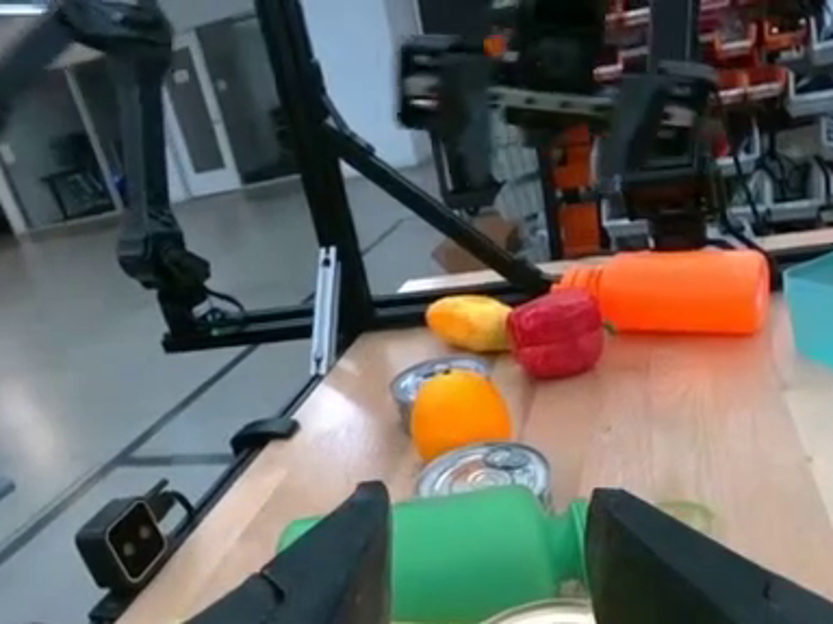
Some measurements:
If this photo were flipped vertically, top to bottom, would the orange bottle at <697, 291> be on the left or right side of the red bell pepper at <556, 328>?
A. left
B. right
B.
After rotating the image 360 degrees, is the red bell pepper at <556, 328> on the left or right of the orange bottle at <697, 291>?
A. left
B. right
A.
